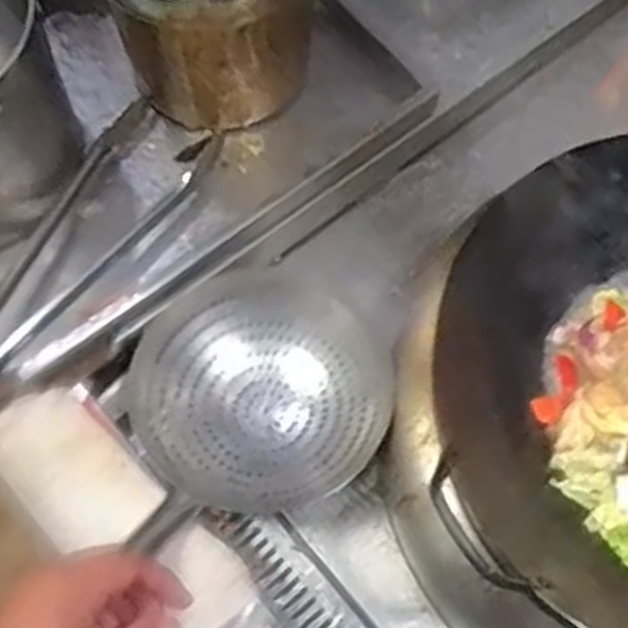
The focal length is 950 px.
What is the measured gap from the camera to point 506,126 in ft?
3.519

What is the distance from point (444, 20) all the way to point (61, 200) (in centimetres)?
46.0

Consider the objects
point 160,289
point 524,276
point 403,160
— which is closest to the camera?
point 524,276

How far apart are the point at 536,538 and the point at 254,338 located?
1.074 feet

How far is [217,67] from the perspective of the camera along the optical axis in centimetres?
89.6

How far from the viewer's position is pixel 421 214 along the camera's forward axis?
1030mm

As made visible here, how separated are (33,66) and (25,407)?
41.5 centimetres

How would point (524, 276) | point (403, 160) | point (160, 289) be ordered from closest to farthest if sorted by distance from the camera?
1. point (524, 276)
2. point (160, 289)
3. point (403, 160)

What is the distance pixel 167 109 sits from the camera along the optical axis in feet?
3.191

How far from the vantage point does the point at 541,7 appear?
1093mm

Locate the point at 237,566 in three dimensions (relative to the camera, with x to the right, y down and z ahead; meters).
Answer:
(-0.065, 0.215, 0.790)

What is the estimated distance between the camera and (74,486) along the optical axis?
81.9cm

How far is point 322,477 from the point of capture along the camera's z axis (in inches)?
33.55

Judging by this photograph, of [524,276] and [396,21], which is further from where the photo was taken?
[396,21]

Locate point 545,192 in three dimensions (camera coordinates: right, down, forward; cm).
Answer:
(19.0, -9.8, 78.1)

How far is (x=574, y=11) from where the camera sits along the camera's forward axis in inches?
43.33

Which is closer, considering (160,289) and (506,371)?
(506,371)

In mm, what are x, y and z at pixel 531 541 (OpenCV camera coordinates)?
(187, 196, 799)

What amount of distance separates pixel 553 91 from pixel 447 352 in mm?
455

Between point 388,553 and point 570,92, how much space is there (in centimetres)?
56.0

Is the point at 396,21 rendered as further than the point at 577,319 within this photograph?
Yes

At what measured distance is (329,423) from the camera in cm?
88.9

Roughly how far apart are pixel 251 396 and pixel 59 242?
9.25 inches
